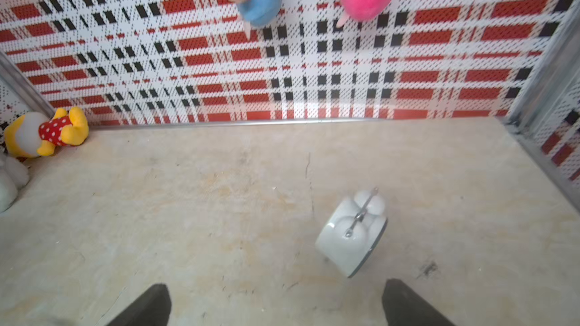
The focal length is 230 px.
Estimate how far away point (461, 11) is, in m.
0.386
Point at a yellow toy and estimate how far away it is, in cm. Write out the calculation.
Location: (34, 135)
Opposite edges: (43, 114), (49, 155)
Size in pixels = √((49 - 43)² + (155 - 114)²) = 41 px
True size ≈ 10.9 cm
Depth = focal length · true size / size in pixels = 230 · 10.9 / 41 = 61.1 cm
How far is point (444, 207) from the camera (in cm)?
33.4
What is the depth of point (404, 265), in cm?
28.7
